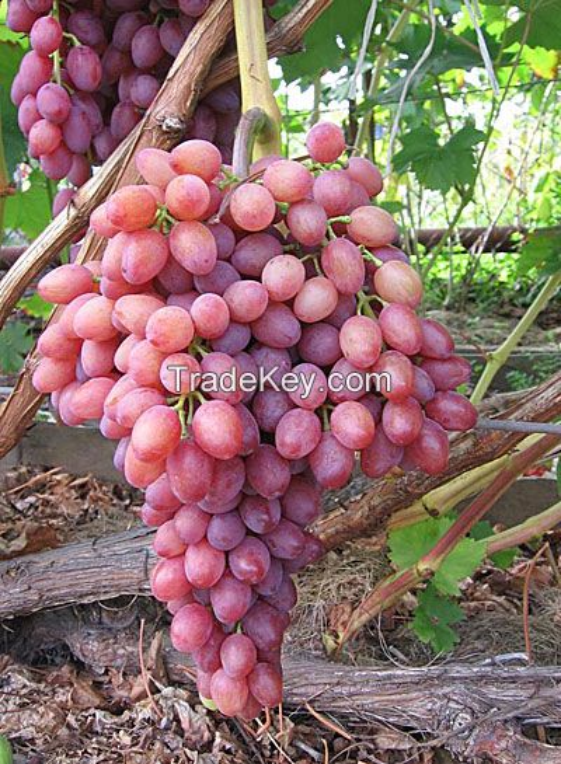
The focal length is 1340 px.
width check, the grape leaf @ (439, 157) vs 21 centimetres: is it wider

no

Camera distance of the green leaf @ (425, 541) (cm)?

around 101.9 centimetres

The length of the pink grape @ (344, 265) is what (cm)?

around 2.7 centimetres

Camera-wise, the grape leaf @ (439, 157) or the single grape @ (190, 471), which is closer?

the single grape

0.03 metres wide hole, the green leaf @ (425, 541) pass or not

no

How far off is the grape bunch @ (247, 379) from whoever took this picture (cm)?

around 62.1 centimetres

